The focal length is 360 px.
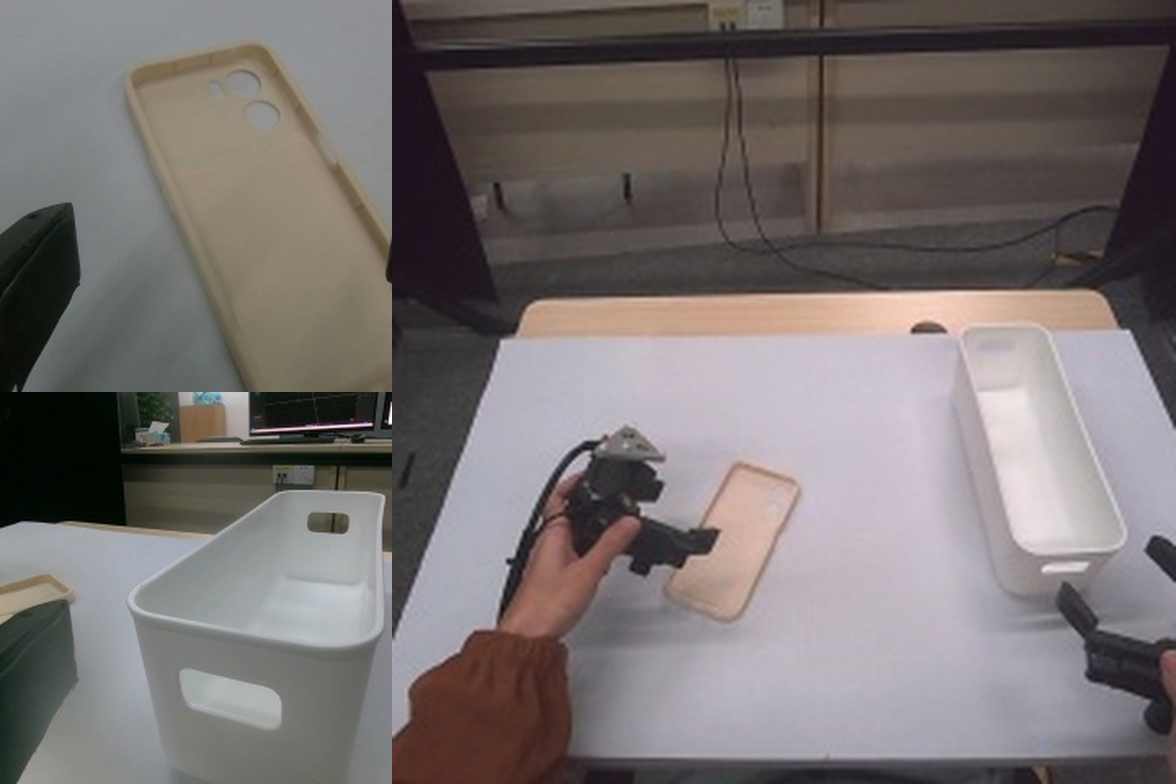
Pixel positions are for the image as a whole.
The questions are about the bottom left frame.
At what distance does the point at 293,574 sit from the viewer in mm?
384

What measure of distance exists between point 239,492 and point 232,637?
1.55 m

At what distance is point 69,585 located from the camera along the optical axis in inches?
16.39

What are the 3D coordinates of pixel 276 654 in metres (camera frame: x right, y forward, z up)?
(0.027, 0.118, -0.022)

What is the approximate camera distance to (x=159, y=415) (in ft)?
14.69

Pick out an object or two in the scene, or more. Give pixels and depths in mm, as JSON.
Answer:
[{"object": "bin", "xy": [324, 703], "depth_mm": 119}]

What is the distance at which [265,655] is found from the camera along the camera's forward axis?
0.395ft

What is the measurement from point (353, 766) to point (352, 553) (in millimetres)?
228

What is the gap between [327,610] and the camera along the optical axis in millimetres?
323

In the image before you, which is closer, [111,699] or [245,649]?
[245,649]

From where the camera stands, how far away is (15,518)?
1638mm

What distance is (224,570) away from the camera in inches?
9.41

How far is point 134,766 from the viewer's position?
186 mm

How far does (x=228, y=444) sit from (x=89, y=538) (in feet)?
4.32

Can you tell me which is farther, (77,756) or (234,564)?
(234,564)

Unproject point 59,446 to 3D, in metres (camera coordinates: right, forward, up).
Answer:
(-0.576, 1.527, 0.600)

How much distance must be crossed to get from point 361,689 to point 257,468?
1.51 metres

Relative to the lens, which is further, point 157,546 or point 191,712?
point 157,546
